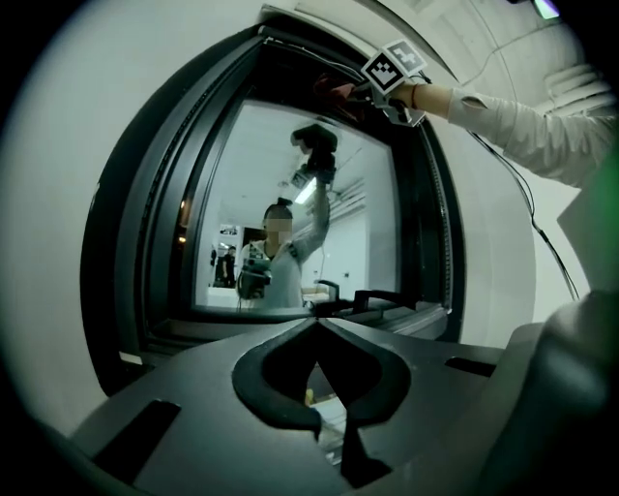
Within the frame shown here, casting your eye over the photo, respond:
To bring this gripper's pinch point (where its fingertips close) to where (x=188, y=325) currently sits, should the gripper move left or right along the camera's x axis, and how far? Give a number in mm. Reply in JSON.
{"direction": "left", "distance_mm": 188}

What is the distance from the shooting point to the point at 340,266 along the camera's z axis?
11.523 feet

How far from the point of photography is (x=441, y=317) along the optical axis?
0.30 metres

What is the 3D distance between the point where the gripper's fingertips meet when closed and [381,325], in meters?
0.20

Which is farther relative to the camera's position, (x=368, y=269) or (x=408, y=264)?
(x=368, y=269)

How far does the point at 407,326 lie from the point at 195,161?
50.0 cm

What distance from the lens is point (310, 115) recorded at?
0.51 metres

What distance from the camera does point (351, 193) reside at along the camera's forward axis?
9.416 ft

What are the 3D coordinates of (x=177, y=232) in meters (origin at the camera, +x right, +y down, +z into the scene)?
(-0.213, -0.023, 0.181)

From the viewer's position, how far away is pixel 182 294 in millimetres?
209

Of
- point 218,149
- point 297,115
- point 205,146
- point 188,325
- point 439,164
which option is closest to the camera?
point 188,325

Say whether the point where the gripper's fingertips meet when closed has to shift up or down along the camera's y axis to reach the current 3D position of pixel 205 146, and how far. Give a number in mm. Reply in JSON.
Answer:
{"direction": "up", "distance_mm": 244}

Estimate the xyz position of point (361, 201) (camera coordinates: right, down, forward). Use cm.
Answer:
(95.5, -88.0, 273.7)

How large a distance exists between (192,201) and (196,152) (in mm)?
87

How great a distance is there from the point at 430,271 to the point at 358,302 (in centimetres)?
33.2

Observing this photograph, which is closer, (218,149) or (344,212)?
(218,149)

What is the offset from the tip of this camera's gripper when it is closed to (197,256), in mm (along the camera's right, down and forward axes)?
(-267, -32, 169)

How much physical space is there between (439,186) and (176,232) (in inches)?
27.53

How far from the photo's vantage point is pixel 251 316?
0.25 m

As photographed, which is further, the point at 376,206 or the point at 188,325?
the point at 376,206

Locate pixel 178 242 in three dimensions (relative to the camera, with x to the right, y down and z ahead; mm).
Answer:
(-218, -6, 188)

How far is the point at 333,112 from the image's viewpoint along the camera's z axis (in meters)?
0.49

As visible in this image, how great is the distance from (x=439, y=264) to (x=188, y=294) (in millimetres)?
662

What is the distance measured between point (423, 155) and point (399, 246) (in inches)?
14.61

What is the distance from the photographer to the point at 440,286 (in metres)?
0.36

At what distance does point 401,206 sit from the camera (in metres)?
0.53

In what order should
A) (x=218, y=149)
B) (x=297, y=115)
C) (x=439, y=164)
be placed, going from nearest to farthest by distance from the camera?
1. (x=218, y=149)
2. (x=439, y=164)
3. (x=297, y=115)
